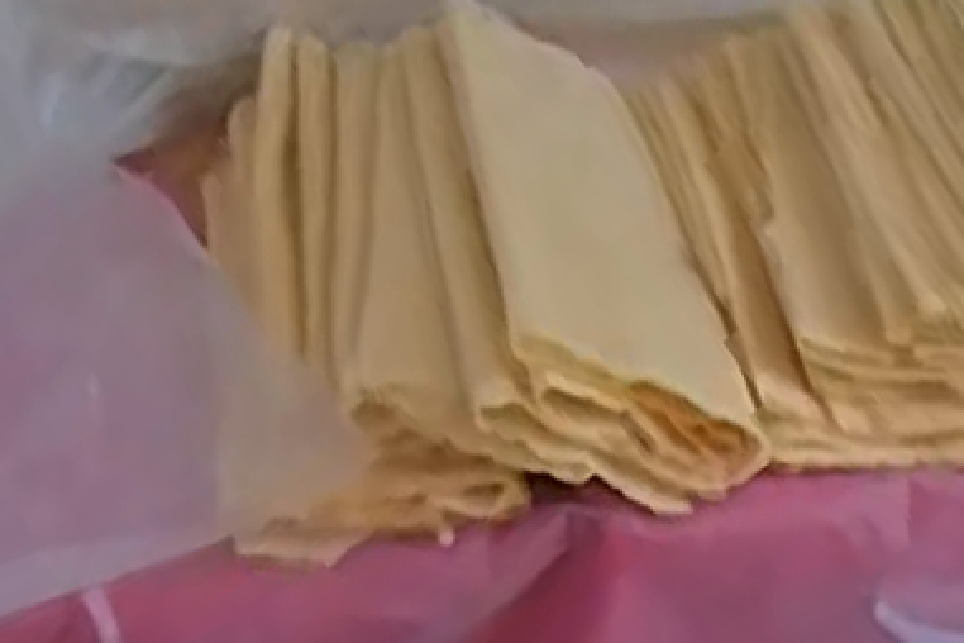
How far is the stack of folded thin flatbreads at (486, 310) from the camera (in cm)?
73.5
